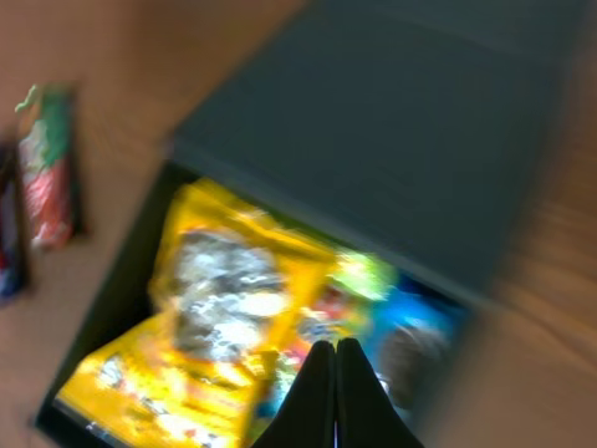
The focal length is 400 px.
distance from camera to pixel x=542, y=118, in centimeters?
It's roughly 25.1 cm from the lens.

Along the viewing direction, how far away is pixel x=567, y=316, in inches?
I'd say 9.4 in.

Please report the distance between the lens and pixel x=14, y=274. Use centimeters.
Estimated at 36.0 cm.

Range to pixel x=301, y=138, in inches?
Estimated at 9.3 in.

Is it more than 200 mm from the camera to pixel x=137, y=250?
Yes

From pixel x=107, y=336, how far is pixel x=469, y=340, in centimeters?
Estimated: 23.1 cm.

